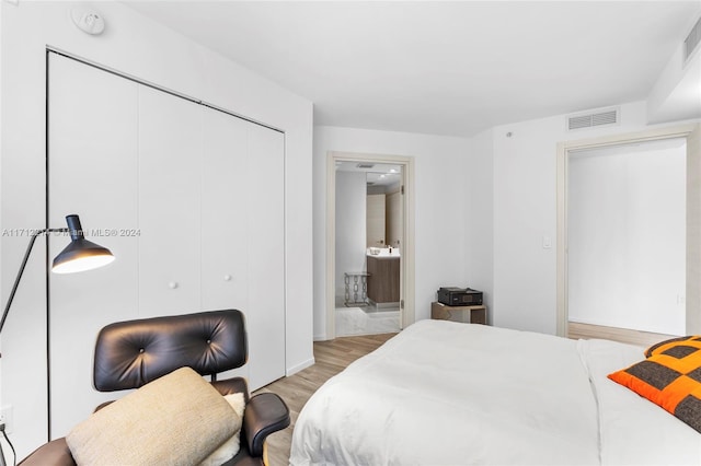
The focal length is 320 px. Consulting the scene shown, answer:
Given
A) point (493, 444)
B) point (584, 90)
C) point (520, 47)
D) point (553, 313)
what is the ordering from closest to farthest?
1. point (493, 444)
2. point (520, 47)
3. point (584, 90)
4. point (553, 313)

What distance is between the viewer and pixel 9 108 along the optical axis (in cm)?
142

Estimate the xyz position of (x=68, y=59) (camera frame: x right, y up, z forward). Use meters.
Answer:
(-1.40, 0.86, 1.62)

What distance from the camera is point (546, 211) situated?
3553 mm

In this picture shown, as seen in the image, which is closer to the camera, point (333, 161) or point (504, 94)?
point (504, 94)

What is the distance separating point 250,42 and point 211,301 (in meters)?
1.81

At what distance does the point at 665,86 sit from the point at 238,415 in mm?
3584

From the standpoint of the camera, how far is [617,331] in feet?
13.7

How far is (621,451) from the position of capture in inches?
40.8

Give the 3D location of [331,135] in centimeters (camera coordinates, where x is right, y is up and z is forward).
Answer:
(-23, 118, 390)

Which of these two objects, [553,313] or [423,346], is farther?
[553,313]

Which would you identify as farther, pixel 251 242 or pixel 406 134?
pixel 406 134

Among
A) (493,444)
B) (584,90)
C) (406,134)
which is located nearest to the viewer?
(493,444)

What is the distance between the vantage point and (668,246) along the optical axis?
408 cm

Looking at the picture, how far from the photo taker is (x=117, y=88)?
5.91 feet

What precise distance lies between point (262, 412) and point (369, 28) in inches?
85.3

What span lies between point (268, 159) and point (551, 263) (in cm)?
313

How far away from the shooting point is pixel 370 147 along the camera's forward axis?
405 cm

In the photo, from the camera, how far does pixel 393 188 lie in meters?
7.26

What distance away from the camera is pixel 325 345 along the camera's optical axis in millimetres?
3768

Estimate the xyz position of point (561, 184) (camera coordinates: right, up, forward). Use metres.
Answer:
(2.25, 0.52, 3.47)

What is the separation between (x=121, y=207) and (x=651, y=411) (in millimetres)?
2610

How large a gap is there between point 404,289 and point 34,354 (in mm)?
3504
